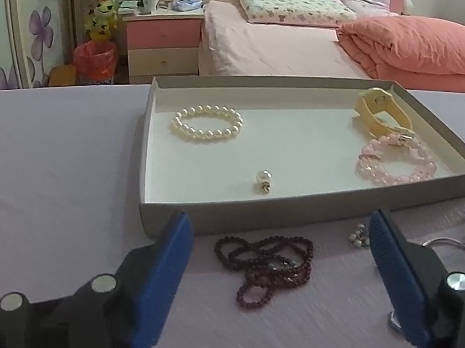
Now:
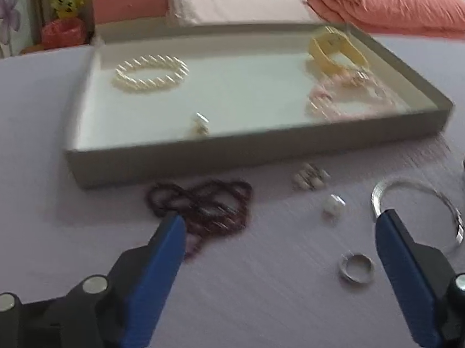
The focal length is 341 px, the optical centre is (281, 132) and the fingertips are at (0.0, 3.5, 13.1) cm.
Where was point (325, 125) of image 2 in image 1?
[378, 188]
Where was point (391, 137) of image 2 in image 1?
[433, 198]
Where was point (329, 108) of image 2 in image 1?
[378, 168]
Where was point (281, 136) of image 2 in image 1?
[338, 197]
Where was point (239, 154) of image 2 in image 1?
[300, 211]
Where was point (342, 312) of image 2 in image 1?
out of view
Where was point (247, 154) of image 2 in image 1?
[307, 212]
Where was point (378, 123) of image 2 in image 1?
[423, 185]
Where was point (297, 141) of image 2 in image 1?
[352, 201]
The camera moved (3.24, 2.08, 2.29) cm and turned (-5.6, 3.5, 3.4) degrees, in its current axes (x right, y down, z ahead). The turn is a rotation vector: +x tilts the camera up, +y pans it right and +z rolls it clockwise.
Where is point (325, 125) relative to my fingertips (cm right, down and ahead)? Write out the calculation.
Match in image 1: (378, 188)
Lens distortion: too large to triangulate
Estimated depth: about 24.6 cm
Right of the camera = (x - centre x) * depth / focal length = (325 - 281) * 24.6 / 341 = 3.2 cm
Down from the camera = (y - centre y) * depth / focal length = (125 - 132) * 24.6 / 341 = -0.5 cm
From the fingertips = (right, down, depth) - fingertips = (3.2, -0.5, 24.6) - (0.0, 3.5, 13.1) = (3.2, -4.0, 11.5) cm
Would the fingertips close on that exact spot? no
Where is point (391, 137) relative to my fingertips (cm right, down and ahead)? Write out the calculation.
Match in image 1: (433, 198)
Lens distortion: too large to triangulate
Estimated depth: about 28.6 cm
Right of the camera: about 9.5 cm
Down from the camera: about 0.4 cm
From the fingertips = (right, down, depth) - fingertips = (9.5, 0.4, 28.6) - (0.0, 3.5, 13.1) = (9.5, -3.1, 15.5) cm
Would the fingertips close on that exact spot? no
